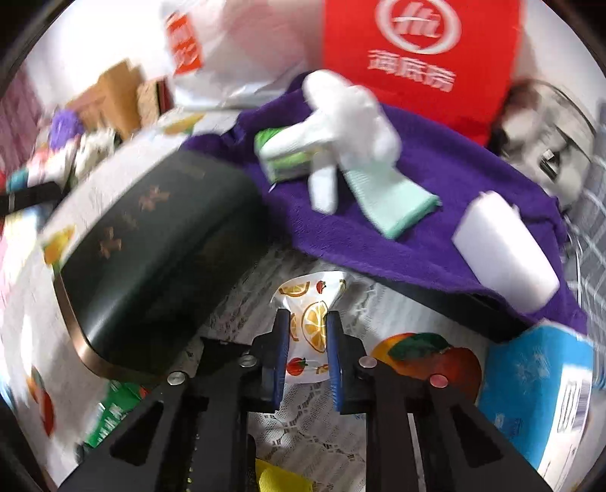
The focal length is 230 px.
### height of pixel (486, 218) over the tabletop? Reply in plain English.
It's 5.0 centimeters up.

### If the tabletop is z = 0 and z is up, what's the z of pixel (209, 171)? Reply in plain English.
It's 6.2 centimeters up.

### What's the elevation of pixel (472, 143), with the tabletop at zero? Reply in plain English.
It's 3.0 centimeters up.

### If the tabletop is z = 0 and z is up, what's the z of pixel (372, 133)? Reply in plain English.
Its height is 5.5 centimeters.

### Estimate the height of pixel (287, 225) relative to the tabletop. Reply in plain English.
Its height is 2.7 centimeters.

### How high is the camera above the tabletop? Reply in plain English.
The camera is at 13.2 centimeters.

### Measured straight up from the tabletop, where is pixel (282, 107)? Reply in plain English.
It's 2.5 centimeters up.

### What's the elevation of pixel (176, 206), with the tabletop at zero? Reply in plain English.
It's 6.2 centimeters up.

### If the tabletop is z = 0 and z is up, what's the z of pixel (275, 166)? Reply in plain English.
Its height is 2.0 centimeters.

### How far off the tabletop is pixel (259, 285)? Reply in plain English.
It's 0.0 centimeters up.

